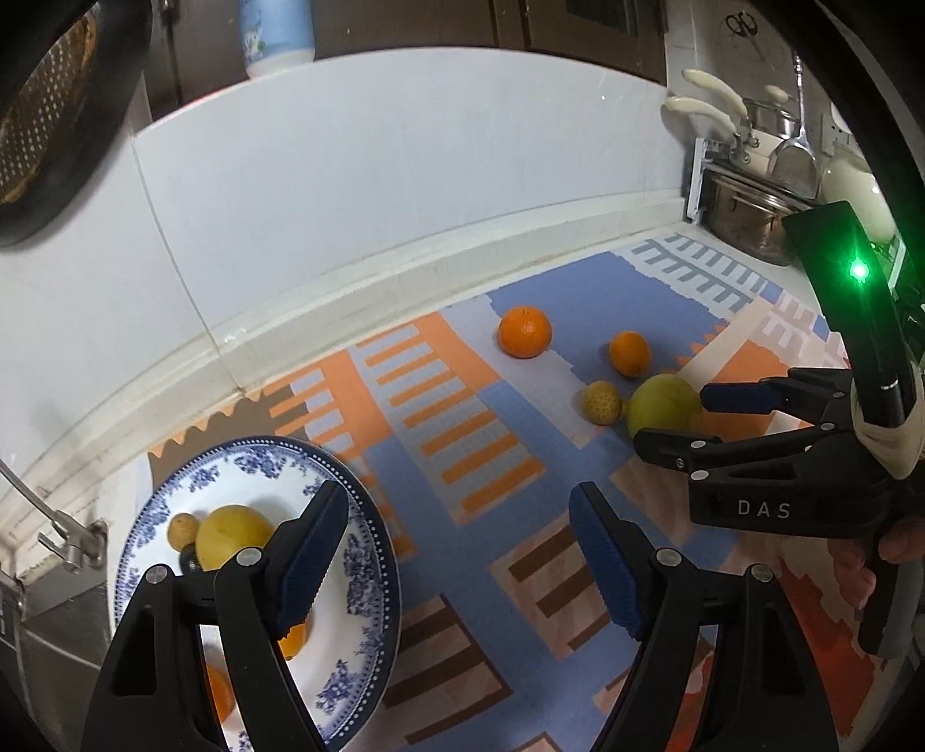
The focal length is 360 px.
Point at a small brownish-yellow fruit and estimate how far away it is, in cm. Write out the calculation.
Position in the image: (602, 405)
Edges: (594, 382), (608, 424)
Size in the image = sqrt((608 - 594)**2 + (424 - 382)**2) = 44 px
Real size ~ 2.7 cm
Depth = focal length * real size / size in the image = 360 * 2.7 / 44 = 22.1 cm
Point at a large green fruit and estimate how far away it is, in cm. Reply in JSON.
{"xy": [666, 403], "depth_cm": 17.2}
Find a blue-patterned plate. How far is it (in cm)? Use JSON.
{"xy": [345, 662], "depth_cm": 12.2}
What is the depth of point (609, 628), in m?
0.129
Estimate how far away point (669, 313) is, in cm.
29.5
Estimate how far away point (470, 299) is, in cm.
32.4
